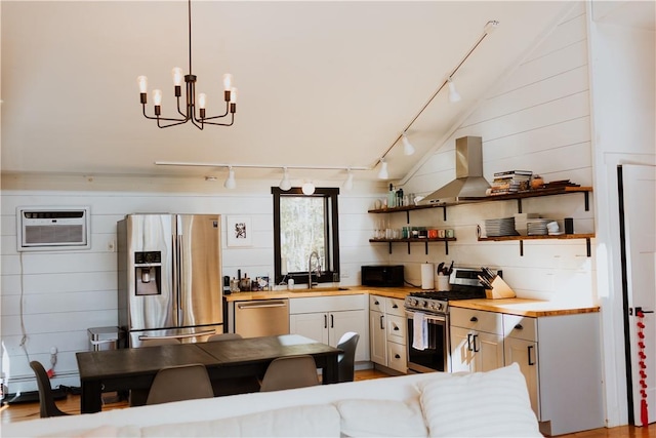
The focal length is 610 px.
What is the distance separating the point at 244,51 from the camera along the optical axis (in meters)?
4.54

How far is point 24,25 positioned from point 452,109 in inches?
145

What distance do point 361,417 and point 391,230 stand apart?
4675mm

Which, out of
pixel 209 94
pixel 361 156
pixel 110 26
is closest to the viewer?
pixel 110 26

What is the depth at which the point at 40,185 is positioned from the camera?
588 centimetres

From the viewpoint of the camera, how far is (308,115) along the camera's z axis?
553 centimetres

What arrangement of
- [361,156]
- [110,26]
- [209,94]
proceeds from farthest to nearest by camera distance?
1. [361,156]
2. [209,94]
3. [110,26]

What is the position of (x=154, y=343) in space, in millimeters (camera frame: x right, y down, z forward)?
(-1332, 951, 4641)

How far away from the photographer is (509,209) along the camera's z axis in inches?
213

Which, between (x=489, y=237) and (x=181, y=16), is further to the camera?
(x=489, y=237)

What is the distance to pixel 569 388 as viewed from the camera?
172 inches

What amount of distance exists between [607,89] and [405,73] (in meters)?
1.58

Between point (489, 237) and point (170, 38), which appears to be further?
point (489, 237)

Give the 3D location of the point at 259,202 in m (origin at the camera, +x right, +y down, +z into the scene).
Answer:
(-0.76, -0.18, 6.73)

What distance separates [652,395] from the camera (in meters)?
4.55

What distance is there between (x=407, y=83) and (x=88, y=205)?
3344 mm

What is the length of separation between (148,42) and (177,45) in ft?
0.67

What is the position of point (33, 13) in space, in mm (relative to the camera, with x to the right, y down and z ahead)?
(-1891, -1315, 3883)

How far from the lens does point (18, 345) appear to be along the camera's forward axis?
5.74m

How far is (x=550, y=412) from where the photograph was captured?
427 centimetres

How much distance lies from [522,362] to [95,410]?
113 inches

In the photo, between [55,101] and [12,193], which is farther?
[12,193]

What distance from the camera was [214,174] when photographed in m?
6.38
